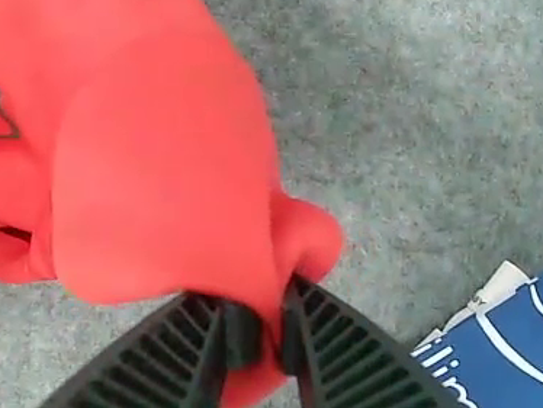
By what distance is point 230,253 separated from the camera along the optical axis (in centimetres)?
12.9

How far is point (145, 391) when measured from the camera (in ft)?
0.324

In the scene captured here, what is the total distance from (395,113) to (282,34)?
6.4 centimetres

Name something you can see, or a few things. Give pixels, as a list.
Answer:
- crumpled red cotton shirt [95,119]

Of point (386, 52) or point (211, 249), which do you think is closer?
point (211, 249)

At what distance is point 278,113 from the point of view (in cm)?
29.5

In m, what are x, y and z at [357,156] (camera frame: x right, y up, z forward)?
(0.040, 0.022, 0.300)

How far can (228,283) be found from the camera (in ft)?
0.422

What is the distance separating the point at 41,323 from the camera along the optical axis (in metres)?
0.284

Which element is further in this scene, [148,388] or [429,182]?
[429,182]

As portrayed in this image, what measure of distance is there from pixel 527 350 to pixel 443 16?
0.511 feet

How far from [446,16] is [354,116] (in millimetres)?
66

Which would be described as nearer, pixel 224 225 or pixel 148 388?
pixel 148 388

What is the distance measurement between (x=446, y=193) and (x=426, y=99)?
0.046 meters

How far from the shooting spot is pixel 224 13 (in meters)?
0.289

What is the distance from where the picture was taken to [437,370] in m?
0.275

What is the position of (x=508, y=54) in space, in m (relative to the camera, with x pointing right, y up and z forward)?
(0.115, 0.072, 0.309)

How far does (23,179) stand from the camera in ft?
0.806
